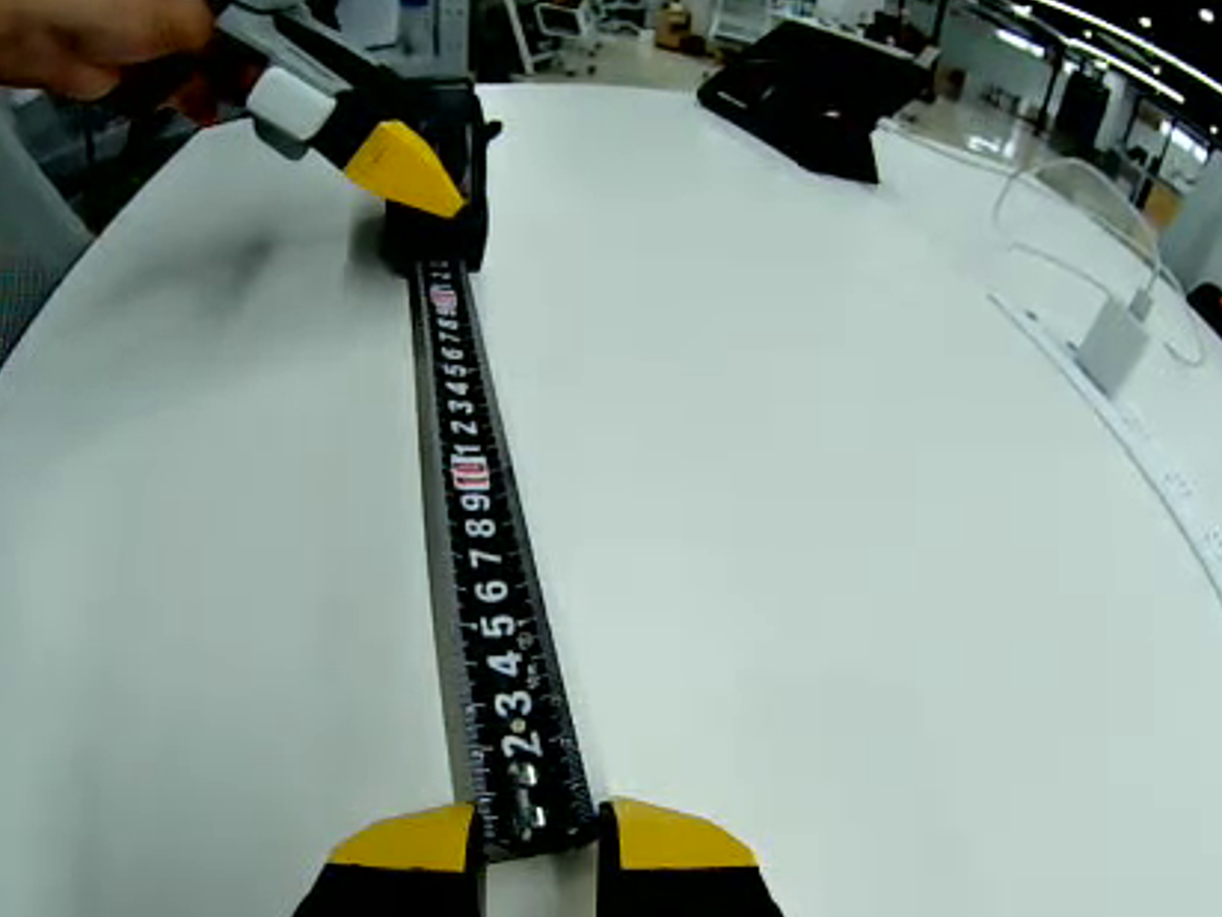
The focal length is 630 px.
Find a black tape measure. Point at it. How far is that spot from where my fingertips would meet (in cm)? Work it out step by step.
Where the fingertips would meet: at (562, 783), depth ≈ 12.5 cm
Black tape measure: at (514, 740), depth ≈ 12.0 cm
Forward = object depth - fingertip depth = 12.0 - 12.5 = -0.5 cm
Right of the fingertips ≈ -1.0 cm
Down from the fingertips ≈ -1.2 cm
Distance = sqrt(forward^2 + right^2 + down^2) = sqrt((-0.5)^2 + (-1.0)^2 + (-1.2)^2) = 1.6 cm
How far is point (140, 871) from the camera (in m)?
0.106
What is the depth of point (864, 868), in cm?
11.8
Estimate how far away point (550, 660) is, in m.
0.140
